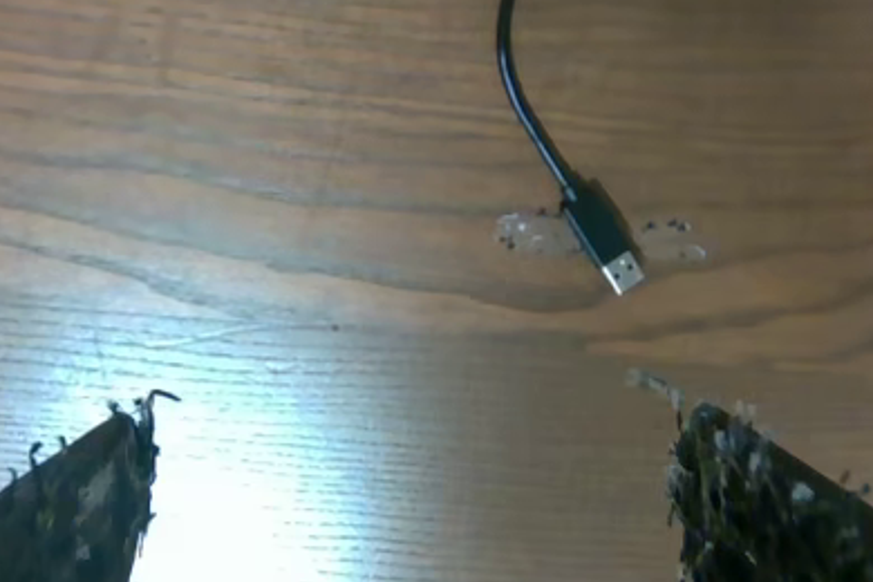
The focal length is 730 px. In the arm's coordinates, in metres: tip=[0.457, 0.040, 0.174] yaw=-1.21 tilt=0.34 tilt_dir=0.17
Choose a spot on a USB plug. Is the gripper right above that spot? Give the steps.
USB plug: at (589, 211)
Where the gripper would land: (361, 268)
Offset right in the image ≈ 0.085 m
Offset up in the image ≈ 0.021 m
Image right, in the arm's axes = (cos(yaw), sin(yaw)) = (cos(-1.21), sin(-1.21)) = (0.353, -0.936)
Image up, in the arm's axes = (-sin(yaw), cos(yaw)) = (0.936, 0.353)
Move = offset right * image right + offset up * image up = 0.085 * (0.353, -0.936) + 0.021 * (0.936, 0.353) = (0.050, -0.072) m
New position = tip + move = (0.457, 0.040) + (0.050, -0.072) = (0.507, -0.032) m
Length of the move = sqrt(0.050^2 + (-0.072)^2) = 0.088 m
Lined up (within 0.02 m)? 0.088 >= 0.02, so no
